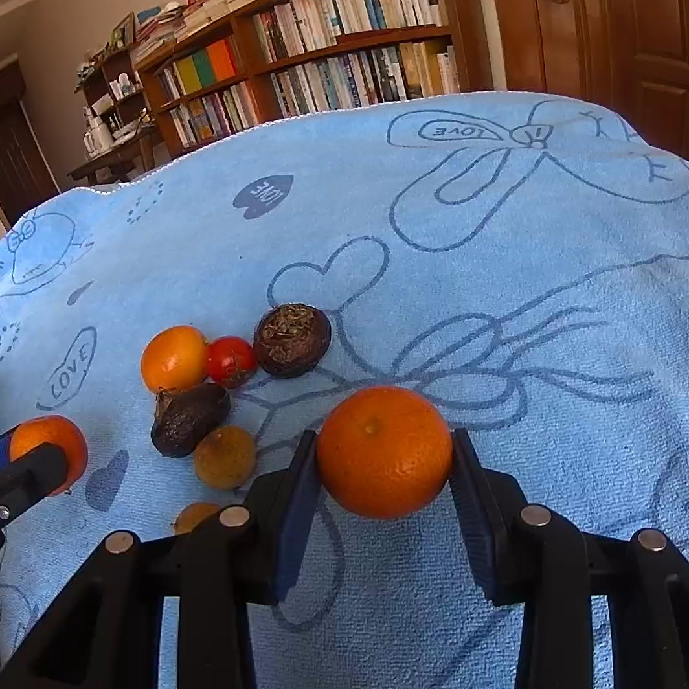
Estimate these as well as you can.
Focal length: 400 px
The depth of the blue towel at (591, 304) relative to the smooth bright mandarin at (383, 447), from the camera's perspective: farther.
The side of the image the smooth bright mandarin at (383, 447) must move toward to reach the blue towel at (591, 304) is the right.
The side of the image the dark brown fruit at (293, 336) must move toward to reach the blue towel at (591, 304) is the right.
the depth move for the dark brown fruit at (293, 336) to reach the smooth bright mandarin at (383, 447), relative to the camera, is closer
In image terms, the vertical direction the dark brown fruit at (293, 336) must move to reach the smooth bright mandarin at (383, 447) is down.
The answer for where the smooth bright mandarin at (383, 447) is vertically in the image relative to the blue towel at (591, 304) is down.
